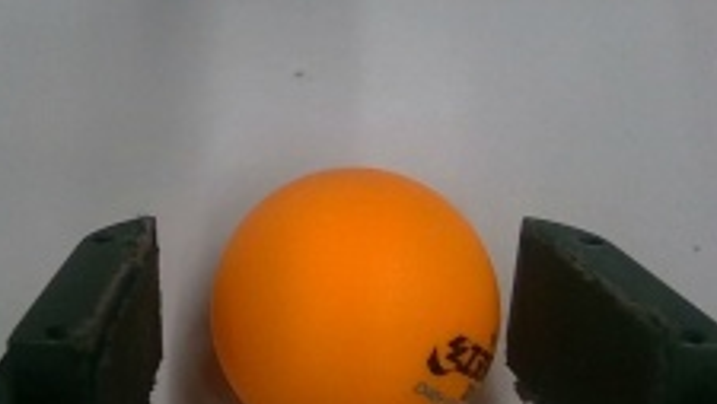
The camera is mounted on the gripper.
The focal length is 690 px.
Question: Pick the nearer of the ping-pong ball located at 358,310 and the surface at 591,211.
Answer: The ping-pong ball located at 358,310.

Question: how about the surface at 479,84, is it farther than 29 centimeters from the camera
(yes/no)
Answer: No.

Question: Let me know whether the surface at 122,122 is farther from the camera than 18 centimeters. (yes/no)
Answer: No.

